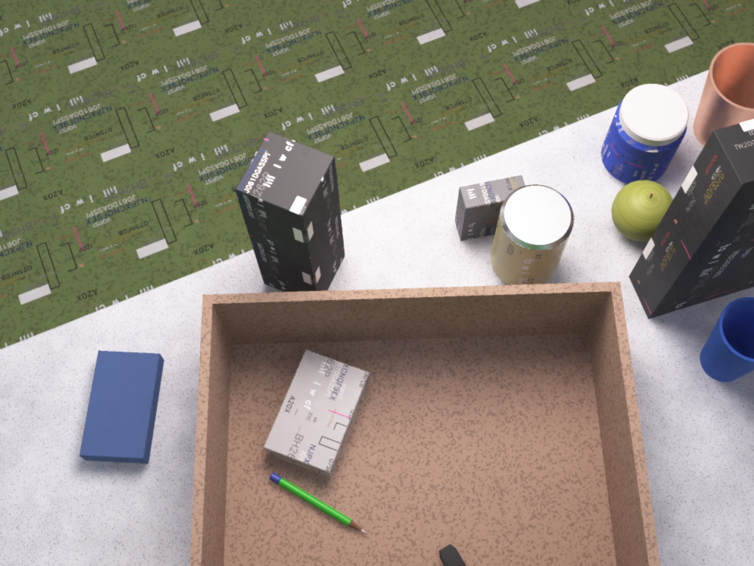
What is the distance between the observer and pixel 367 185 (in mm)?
1867

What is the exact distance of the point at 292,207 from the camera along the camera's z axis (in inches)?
32.78

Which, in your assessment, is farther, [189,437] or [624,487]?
[189,437]

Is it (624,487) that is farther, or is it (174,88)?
(174,88)

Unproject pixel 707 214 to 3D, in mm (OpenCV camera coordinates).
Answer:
(285, -59, 814)

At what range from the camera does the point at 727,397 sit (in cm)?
98.1

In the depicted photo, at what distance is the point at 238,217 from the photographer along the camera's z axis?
1.843 metres

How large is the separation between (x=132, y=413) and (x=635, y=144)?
0.596 metres

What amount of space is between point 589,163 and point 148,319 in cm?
53.0

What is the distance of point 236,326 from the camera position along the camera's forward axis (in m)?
0.957

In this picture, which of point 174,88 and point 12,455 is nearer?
point 12,455

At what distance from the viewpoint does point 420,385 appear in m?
0.987

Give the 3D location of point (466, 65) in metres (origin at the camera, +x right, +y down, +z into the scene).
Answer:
(0.187, -0.454, 1.976)

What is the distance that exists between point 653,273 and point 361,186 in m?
0.970

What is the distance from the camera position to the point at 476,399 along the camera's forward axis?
0.980 meters

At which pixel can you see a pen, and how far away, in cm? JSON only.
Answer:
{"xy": [314, 502], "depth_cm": 93.3}

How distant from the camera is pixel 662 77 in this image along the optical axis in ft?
6.425

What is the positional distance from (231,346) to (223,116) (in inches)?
40.42
